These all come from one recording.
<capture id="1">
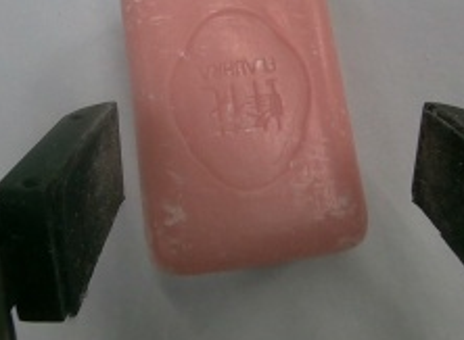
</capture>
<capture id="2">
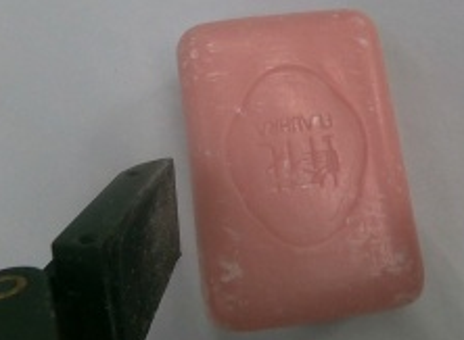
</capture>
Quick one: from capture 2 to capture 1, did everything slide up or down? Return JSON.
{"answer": "up"}
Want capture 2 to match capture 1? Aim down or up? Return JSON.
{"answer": "down"}
